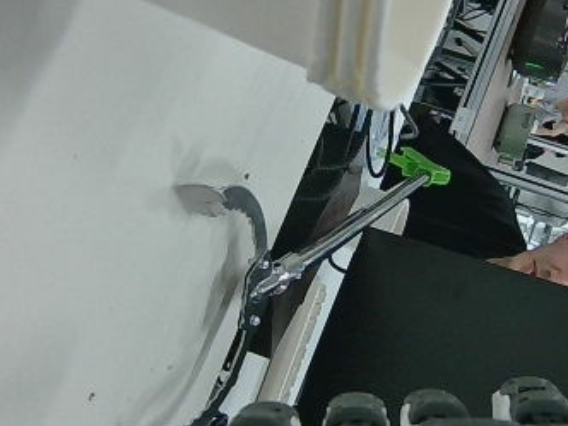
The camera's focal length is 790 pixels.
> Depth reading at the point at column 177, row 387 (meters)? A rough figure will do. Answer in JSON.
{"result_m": 0.46}
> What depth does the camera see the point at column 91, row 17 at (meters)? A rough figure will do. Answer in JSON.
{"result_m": 0.27}
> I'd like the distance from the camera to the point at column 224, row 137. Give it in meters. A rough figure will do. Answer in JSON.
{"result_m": 0.41}
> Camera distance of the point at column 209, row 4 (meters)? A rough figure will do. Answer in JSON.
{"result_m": 0.18}
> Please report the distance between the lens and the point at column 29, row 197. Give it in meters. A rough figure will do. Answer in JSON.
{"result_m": 0.28}
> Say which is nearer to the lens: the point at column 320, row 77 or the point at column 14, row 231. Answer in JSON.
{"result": "point at column 320, row 77"}
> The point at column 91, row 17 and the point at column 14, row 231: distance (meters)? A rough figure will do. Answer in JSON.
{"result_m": 0.08}
